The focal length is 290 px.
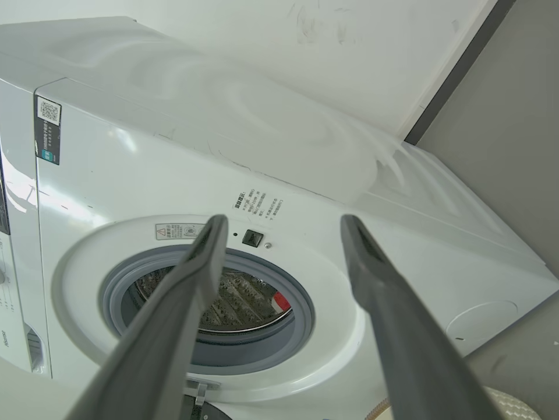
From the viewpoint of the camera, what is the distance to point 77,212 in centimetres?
32.7

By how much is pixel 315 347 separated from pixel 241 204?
1.151 feet

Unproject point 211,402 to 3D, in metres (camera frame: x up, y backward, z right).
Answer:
(-0.414, -0.616, -0.147)

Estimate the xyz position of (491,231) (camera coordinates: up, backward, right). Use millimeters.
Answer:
(-38, -487, 364)

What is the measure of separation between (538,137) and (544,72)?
0.155 meters

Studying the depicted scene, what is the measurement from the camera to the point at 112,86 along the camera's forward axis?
31.9 centimetres

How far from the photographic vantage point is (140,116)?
11.43 inches

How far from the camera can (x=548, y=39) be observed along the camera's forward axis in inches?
23.11

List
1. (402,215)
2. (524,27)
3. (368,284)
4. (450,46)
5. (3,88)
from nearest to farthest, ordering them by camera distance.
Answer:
(368,284) < (3,88) < (402,215) < (524,27) < (450,46)

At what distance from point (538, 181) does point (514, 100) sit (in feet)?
0.738

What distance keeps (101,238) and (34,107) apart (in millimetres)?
171

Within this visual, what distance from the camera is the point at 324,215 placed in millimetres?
330

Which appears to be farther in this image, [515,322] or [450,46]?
[450,46]

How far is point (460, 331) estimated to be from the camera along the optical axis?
47.6cm

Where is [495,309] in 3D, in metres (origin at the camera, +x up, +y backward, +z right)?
(-0.157, -0.446, 0.341)

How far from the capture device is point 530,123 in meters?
0.579

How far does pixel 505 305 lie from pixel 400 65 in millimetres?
662

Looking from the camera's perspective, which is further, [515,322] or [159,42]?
[159,42]

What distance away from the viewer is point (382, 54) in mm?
785

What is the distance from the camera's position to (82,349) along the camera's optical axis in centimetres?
50.6

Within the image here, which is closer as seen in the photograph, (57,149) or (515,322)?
(57,149)

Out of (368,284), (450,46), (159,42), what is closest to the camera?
(368,284)

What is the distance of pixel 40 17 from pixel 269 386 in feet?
3.535
